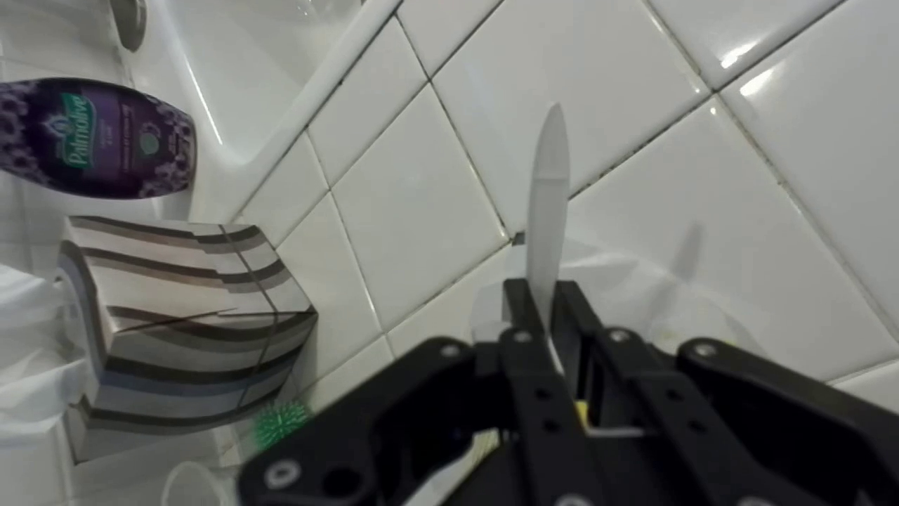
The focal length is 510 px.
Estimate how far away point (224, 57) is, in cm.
58.0
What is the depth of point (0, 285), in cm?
30.6
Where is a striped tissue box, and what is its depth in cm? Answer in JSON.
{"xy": [190, 330], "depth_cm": 30.9}
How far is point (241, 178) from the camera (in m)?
0.451
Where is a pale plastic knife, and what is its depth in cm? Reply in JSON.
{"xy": [550, 190], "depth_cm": 16.3}
